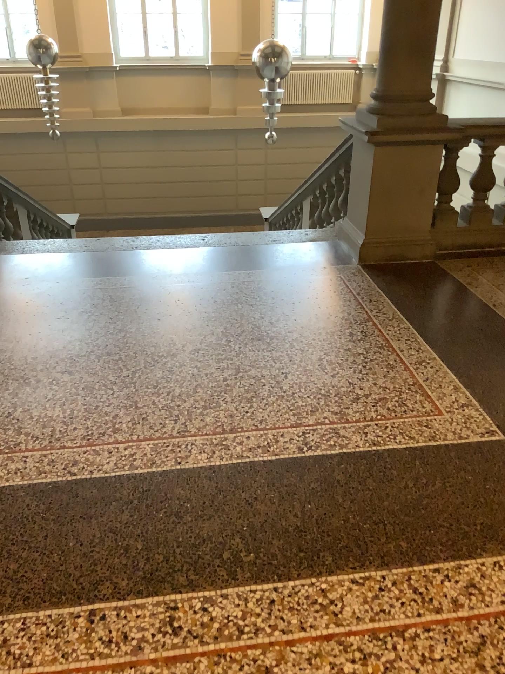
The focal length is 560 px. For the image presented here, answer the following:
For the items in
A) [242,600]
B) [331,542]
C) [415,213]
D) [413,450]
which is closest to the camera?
[242,600]

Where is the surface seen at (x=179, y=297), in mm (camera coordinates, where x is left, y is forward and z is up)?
(454, 3492, 201)

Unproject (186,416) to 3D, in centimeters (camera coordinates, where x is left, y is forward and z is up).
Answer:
(28, 240, -37)

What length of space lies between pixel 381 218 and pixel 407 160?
42 cm

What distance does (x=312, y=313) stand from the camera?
3.29 metres

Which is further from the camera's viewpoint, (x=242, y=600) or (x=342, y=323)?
(x=342, y=323)

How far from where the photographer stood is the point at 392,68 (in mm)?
3580

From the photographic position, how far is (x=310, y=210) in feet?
15.8

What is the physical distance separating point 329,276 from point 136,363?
62.3 inches

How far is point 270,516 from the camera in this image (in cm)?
189

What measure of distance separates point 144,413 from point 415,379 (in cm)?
127

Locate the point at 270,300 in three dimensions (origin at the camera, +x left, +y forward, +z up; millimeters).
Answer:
(-121, 3453, 182)

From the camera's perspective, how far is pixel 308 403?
2486 mm

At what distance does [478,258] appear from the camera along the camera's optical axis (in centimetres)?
415

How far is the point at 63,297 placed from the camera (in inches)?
138

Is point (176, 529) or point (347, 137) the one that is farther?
point (347, 137)

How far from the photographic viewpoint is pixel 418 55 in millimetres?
3557

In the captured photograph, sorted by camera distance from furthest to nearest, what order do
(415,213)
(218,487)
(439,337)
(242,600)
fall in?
(415,213), (439,337), (218,487), (242,600)

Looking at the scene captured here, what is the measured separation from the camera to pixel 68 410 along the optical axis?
7.97ft

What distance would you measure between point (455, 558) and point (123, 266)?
9.75 feet

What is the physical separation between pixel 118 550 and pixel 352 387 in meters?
1.30

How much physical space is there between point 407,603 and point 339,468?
1.88ft

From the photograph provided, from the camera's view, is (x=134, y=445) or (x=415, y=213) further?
(x=415, y=213)
